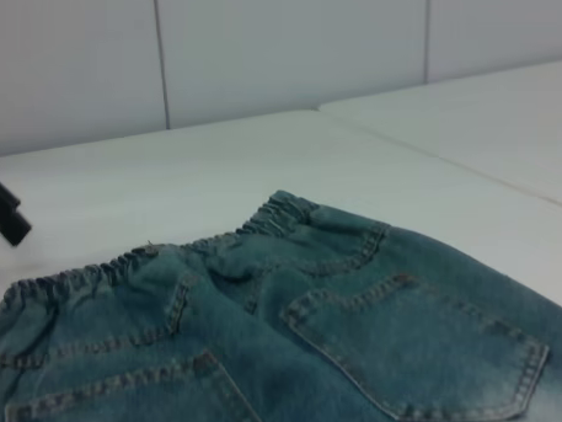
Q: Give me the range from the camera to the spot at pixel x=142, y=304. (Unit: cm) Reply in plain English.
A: From where the picture was taken, the spot at pixel x=142, y=304 is about 47.8 centimeters away.
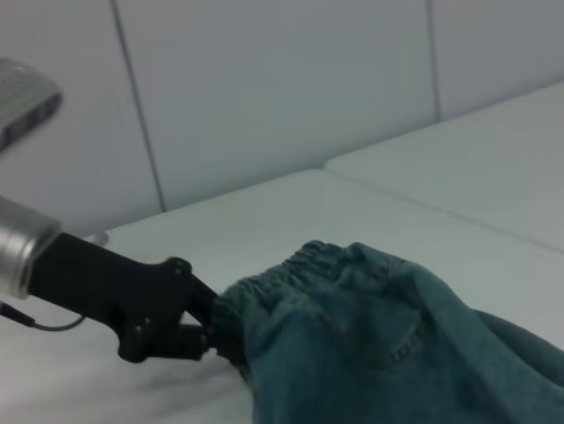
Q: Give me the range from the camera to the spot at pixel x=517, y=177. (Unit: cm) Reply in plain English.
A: From where the picture was taken, the spot at pixel x=517, y=177 is about 77.6 centimeters away.
